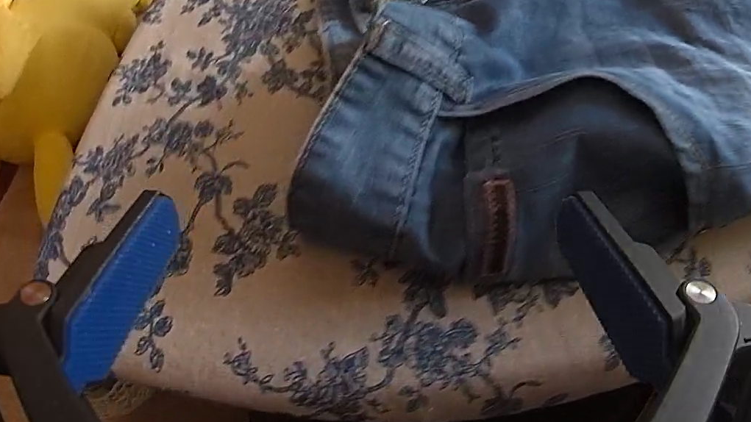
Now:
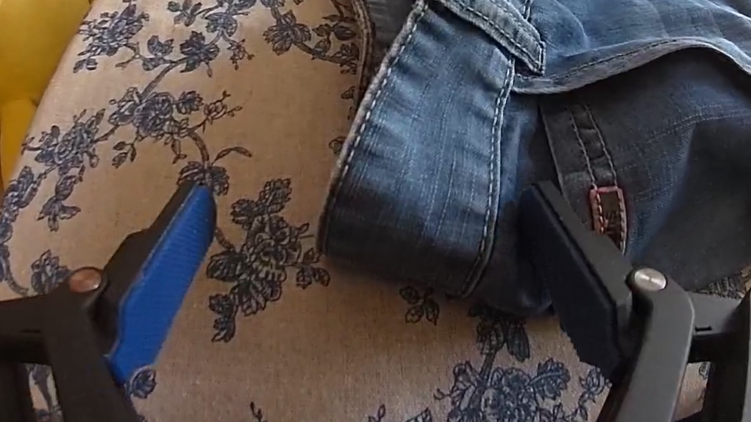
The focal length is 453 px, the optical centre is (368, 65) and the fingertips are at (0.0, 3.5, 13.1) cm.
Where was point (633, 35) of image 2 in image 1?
[566, 68]
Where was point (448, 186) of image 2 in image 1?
[371, 177]
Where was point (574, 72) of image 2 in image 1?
[489, 100]
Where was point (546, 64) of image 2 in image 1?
[473, 94]
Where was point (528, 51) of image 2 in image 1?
[451, 85]
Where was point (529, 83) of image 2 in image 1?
[452, 109]
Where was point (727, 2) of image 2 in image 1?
[671, 32]
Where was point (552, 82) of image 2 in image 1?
[471, 108]
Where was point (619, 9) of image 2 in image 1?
[555, 47]
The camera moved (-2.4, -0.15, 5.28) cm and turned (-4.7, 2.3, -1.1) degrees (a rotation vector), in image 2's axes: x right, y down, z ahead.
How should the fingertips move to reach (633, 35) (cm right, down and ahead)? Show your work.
In image 1: (566, 68)
Lens distortion: too large to triangulate
Estimated depth ~ 18.2 cm
Right of the camera ~ 12.1 cm
Down from the camera ~ -1.4 cm
From the fingertips = (right, down, depth) - fingertips = (12.1, -1.4, 18.2) - (0.0, 3.5, 13.1) = (12.1, -4.9, 5.1) cm
Between the fingers? no
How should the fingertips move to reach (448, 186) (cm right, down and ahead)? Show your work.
In image 1: (371, 177)
Lens distortion: small
Corrected for the turn = (371, 177) rotated by (4.7, -2.3, 1.1) degrees = (351, 138)
Parallax in x = 351 - 448 = -97 px
Pixels from centre = 351 - 368 = -17 px
Depth = (focal length * move right - pixels from centre * move ahead) / parallax = (453 * (-2.4) - (-17) * 5.28) / (-97) = (-1087.2 - (-89.76)) / (-97) = -997.44 / (-97) = 10.3 cm
Right of the camera ~ 1.9 cm
Down from the camera ~ 2.9 cm
From the fingertips = (right, down, depth) - fingertips = (1.9, 2.9, 10.3) - (0.0, 3.5, 13.1) = (1.9, -0.6, -2.8) cm
Between the fingers? maybe
